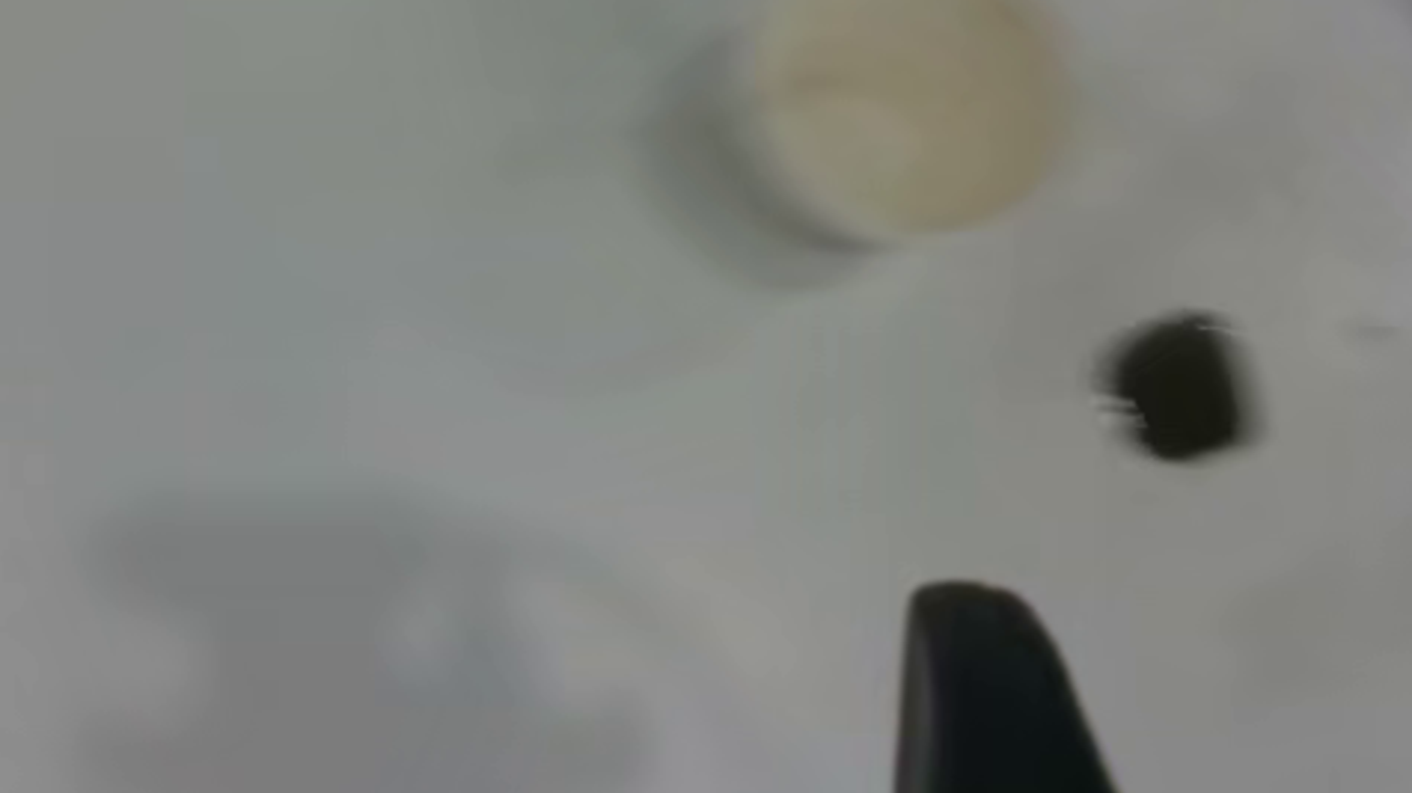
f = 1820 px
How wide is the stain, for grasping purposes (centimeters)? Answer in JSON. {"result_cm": 4.2}
